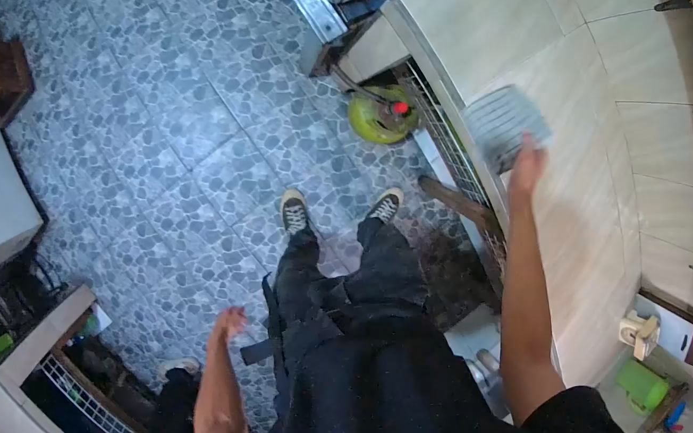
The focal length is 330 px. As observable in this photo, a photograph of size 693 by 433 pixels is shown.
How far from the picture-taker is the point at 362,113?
3.966 ft

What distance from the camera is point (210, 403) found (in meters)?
0.412

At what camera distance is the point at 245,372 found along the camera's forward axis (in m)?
0.509

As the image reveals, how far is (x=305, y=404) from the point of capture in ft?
1.337

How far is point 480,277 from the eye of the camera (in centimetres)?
167.8

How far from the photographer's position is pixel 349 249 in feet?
4.877

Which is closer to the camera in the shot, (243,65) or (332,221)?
(243,65)

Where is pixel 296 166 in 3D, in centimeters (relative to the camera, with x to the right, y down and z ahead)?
(-21.4, -21.4, 136.9)

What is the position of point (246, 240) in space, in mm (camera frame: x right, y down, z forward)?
(-441, 107, 1400)

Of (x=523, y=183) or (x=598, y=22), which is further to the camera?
(x=598, y=22)

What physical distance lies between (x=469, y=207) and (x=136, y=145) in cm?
137.9

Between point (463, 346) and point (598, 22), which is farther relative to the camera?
point (463, 346)

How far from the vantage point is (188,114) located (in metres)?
1.234

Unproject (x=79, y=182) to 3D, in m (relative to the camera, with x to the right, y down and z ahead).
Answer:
(-1.307, -0.158, 1.193)

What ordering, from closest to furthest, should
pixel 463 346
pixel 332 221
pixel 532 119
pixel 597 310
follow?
pixel 532 119
pixel 597 310
pixel 332 221
pixel 463 346

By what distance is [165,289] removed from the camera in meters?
1.398

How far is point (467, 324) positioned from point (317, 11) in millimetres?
1783

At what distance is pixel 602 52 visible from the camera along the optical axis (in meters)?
0.633

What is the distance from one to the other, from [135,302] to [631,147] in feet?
7.297

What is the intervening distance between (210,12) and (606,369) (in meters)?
2.423

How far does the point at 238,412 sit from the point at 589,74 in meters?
1.102

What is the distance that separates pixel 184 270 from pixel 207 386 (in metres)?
1.053

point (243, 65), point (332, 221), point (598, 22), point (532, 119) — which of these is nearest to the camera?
point (532, 119)
